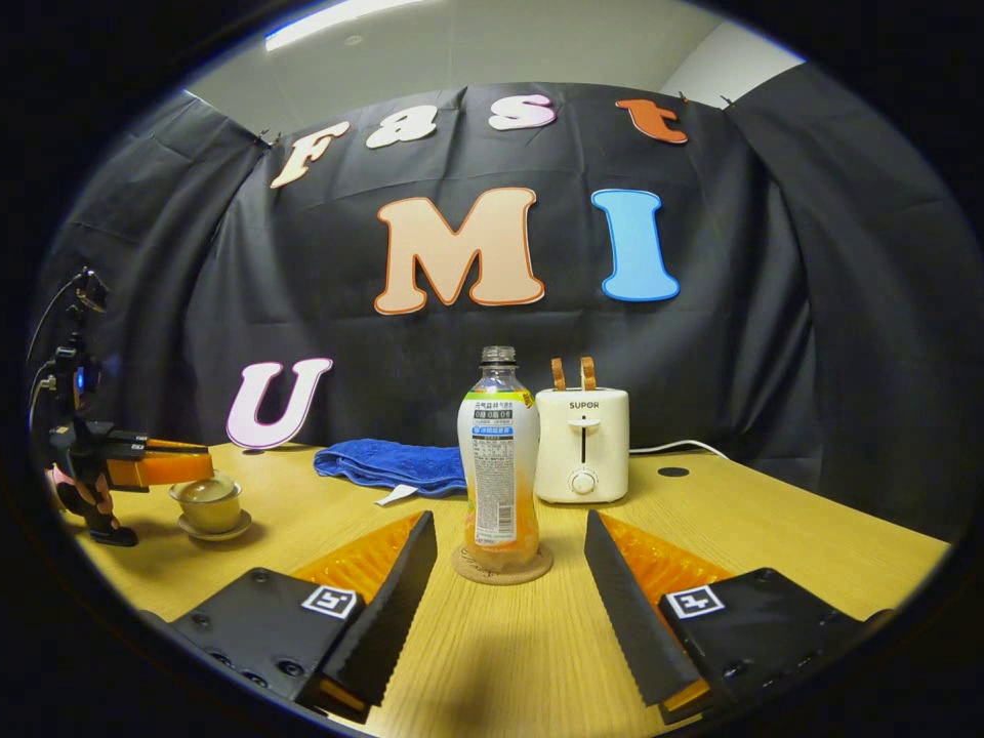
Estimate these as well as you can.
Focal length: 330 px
[request] Raising the minimum range of a depth filter until one of the white toaster @ (582, 469) or the bottle @ (496, 416) is dropped, which goes first?
[reply] the bottle
[request] If the white toaster @ (582, 469) is ranked as less distant from the camera than the bottle @ (496, 416), is that ranking correct or wrong?
[reply] wrong
